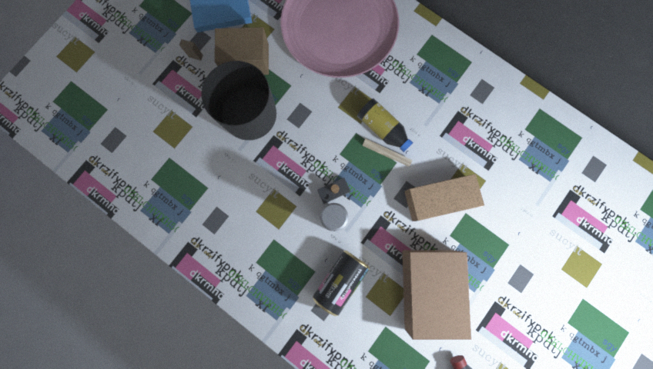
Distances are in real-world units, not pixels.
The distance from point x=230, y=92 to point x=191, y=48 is 0.124 m.
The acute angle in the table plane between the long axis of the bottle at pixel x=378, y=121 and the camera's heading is 44 deg.
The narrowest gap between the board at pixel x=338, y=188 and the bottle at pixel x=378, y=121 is 0.120 m.
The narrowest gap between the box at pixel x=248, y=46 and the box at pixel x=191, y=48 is 0.049 m.
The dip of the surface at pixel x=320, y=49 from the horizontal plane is 0 deg.
